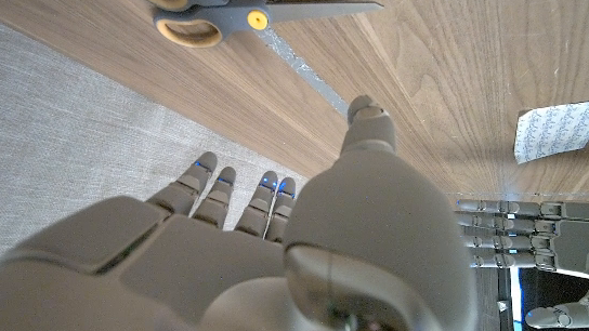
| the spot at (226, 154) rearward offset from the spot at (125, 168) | 142 mm |
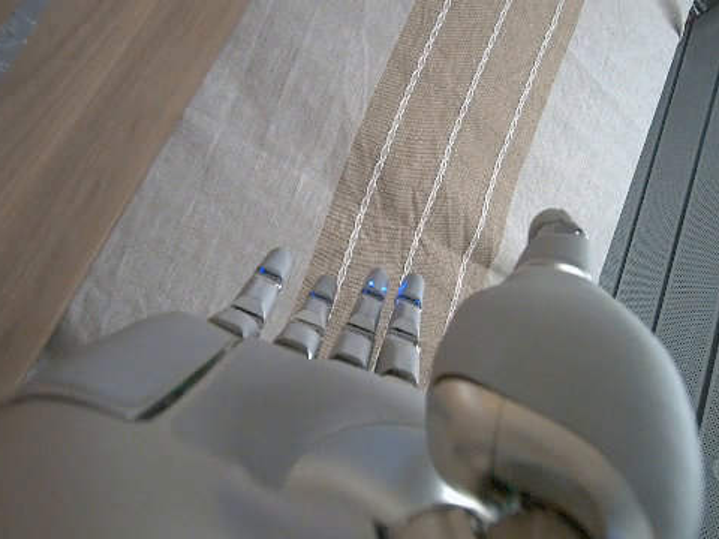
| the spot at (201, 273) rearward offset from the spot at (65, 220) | 124 mm |
